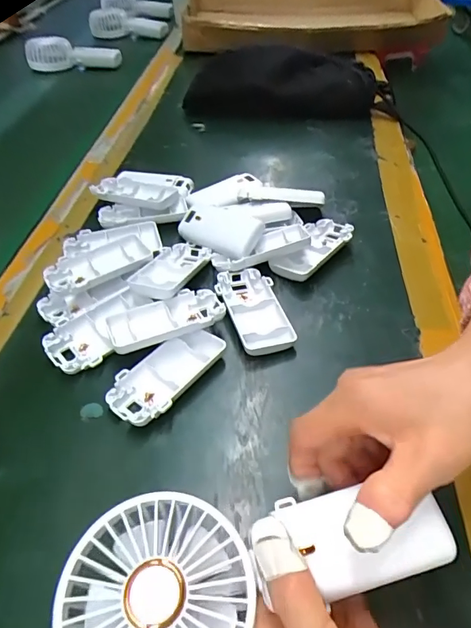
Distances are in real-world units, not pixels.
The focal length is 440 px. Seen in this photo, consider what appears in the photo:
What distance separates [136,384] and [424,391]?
0.686 feet

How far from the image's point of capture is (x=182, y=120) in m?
0.713

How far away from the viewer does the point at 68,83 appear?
939 millimetres

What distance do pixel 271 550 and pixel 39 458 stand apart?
7.19 inches

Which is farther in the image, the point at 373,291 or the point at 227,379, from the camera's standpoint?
the point at 373,291

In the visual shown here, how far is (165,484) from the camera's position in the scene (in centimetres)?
28.7

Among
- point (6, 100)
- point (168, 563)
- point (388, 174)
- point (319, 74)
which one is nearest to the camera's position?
point (168, 563)

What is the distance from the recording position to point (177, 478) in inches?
11.39

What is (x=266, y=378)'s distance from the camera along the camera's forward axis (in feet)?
1.124

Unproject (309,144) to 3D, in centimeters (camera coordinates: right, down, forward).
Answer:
(10.5, -23.9, 61.5)

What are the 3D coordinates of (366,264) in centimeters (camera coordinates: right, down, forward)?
(13.0, -4.9, 43.4)

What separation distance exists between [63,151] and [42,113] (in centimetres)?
8.0

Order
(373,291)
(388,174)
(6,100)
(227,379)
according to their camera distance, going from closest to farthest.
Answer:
1. (227,379)
2. (373,291)
3. (388,174)
4. (6,100)

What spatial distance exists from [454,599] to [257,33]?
98.2cm

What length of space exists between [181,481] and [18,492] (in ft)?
0.344

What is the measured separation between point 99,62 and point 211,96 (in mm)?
395

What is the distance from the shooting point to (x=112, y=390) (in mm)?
321

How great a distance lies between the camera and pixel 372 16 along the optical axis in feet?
3.548

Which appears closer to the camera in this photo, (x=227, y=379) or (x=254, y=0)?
(x=227, y=379)

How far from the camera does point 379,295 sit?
1.313 ft

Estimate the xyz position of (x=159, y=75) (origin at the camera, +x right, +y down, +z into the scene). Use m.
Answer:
(-0.155, -0.485, 0.888)

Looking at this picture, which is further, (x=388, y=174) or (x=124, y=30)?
(x=124, y=30)

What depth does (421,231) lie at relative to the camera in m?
0.455
